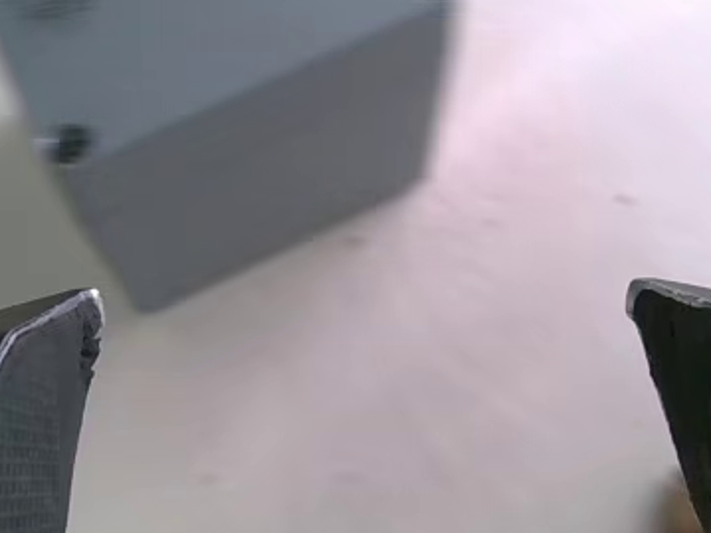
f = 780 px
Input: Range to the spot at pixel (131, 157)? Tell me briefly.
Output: About 0.122 m from the camera.
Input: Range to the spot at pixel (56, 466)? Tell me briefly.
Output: About 0.083 m from the camera.
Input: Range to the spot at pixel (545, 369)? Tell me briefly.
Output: About 0.157 m from the camera.
